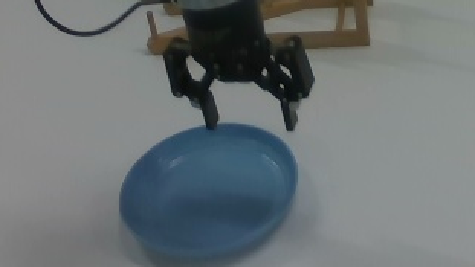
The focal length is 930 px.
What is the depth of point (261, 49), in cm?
89.5
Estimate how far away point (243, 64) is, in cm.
89.9
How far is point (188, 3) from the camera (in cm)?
84.6
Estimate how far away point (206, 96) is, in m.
0.962
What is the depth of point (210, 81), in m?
0.926
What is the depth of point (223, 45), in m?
0.871
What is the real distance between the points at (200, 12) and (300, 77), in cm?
11.7
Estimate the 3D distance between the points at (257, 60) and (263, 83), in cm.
2.4
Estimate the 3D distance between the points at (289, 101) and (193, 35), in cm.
12.0
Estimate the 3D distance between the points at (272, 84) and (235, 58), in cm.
4.4
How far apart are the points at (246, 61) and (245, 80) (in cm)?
2.5
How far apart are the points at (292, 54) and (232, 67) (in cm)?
6.8
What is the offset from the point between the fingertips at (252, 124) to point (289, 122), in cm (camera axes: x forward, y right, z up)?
-3.0, 3.8, 0.5
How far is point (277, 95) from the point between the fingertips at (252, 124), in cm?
6.5
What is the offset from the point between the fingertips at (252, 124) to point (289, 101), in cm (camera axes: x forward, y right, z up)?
-4.8, 3.8, 2.9
